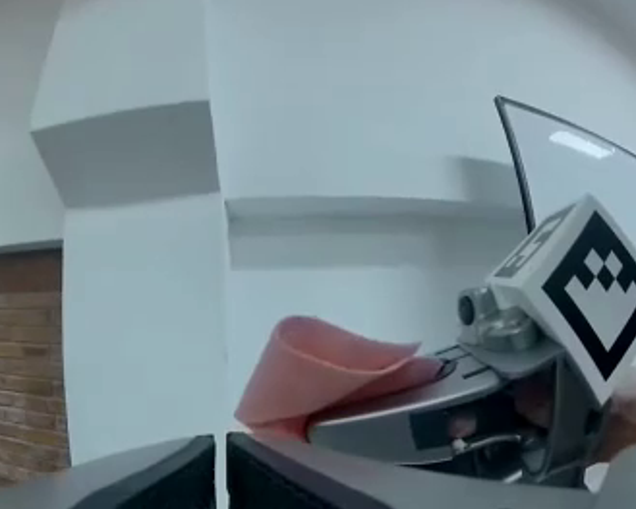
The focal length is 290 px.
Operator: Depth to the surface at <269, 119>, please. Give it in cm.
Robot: ~73.3cm
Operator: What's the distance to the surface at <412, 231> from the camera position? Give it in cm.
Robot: ~97.5cm
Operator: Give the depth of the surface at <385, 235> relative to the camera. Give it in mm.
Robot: ~949mm
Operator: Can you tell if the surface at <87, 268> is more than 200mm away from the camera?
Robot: yes
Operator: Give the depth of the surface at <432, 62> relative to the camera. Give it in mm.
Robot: ~917mm
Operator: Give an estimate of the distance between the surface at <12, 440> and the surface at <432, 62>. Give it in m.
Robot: ~1.940m
